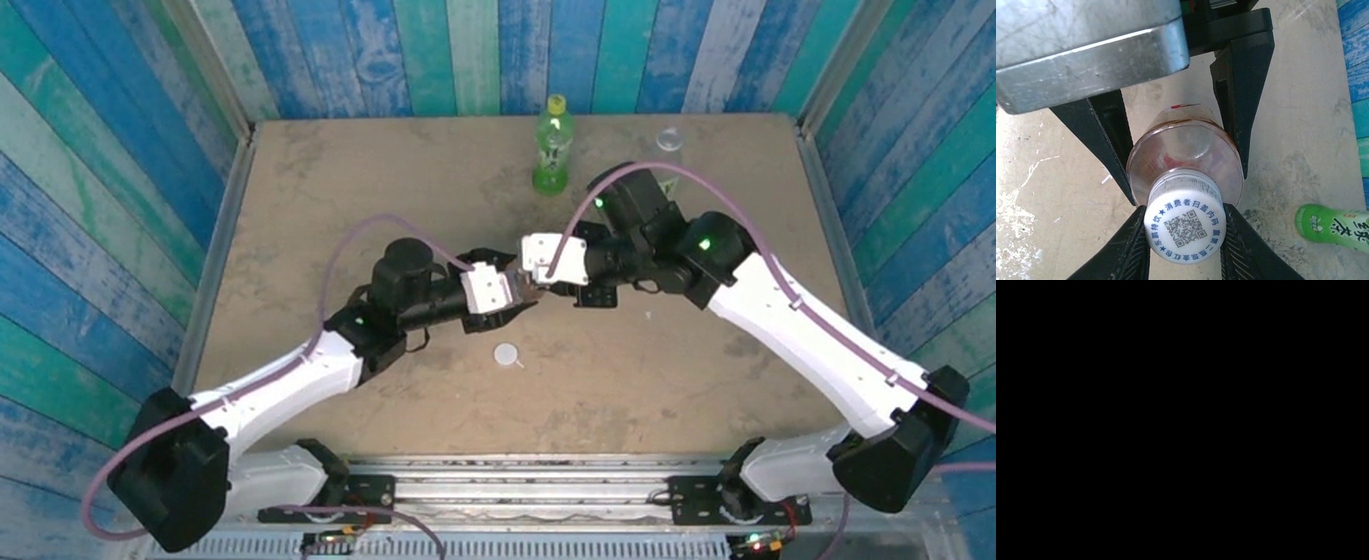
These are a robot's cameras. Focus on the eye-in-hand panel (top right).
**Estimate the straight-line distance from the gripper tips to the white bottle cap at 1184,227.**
1.8 centimetres

